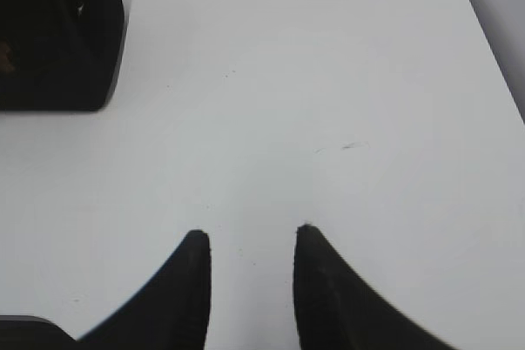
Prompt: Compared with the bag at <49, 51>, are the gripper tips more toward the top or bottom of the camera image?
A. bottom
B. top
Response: A. bottom

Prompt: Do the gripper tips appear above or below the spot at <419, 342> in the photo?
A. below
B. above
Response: B. above

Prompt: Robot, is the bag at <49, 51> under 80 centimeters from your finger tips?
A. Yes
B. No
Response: A. Yes

